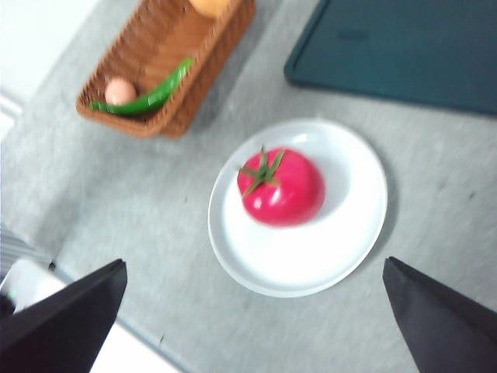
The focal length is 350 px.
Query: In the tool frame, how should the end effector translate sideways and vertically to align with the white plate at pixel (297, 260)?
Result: right 4.1 centimetres and down 11.7 centimetres
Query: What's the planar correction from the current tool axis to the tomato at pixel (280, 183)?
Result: right 2.2 centimetres and down 3.7 centimetres
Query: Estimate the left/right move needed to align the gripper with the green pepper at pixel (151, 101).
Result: left 14.3 centimetres
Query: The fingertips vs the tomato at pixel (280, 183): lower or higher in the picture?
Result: lower
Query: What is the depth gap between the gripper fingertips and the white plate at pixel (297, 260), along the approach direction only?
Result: 18.3 centimetres
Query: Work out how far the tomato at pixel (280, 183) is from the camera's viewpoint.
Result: 30.7 centimetres
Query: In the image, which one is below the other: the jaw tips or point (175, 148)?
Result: the jaw tips
